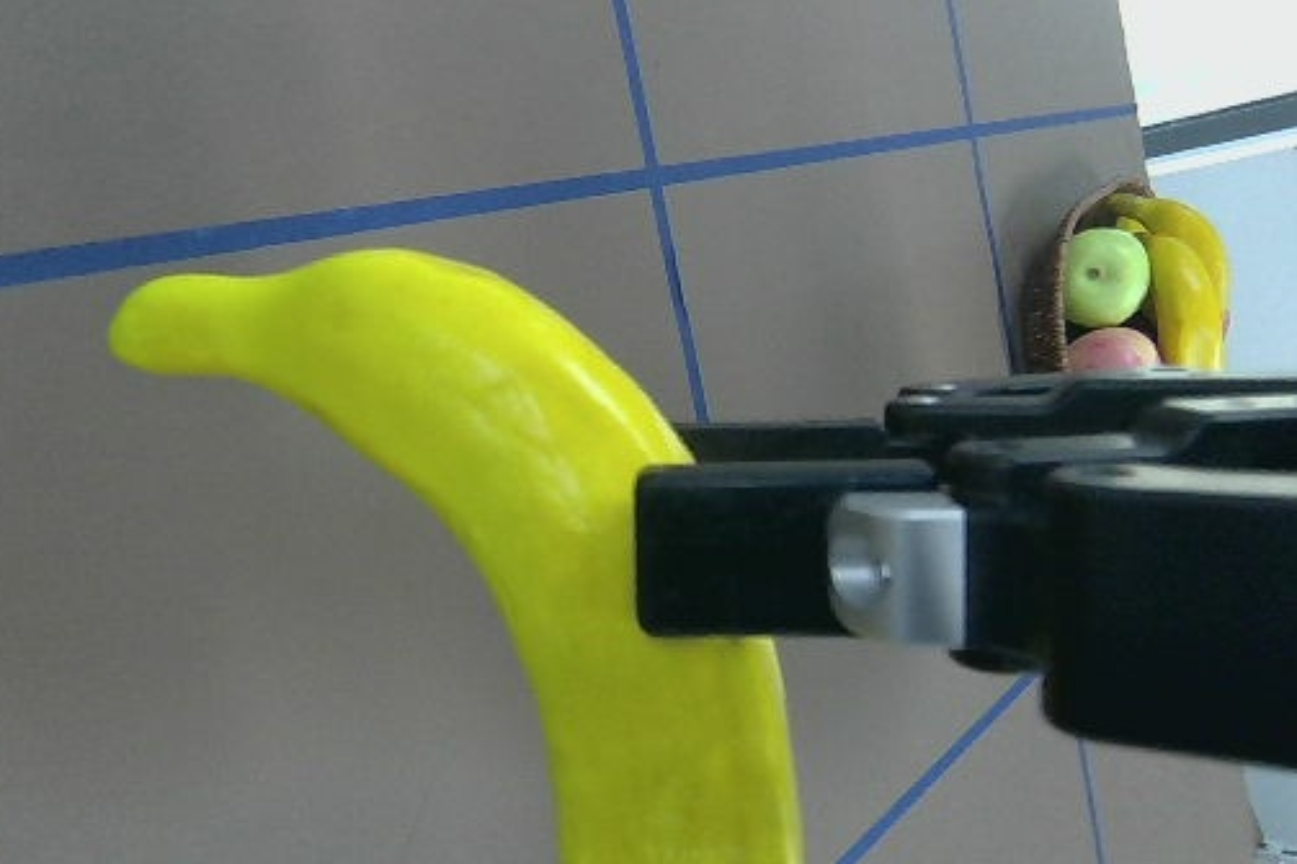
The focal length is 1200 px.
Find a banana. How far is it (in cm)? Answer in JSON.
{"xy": [1182, 287], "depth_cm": 92.8}
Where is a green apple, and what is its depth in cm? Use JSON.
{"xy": [1107, 266], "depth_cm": 89.7}
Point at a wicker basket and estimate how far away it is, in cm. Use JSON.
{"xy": [1045, 282], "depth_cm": 89.9}
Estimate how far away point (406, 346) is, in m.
0.169
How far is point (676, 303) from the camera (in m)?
0.611
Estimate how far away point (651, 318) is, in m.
0.594
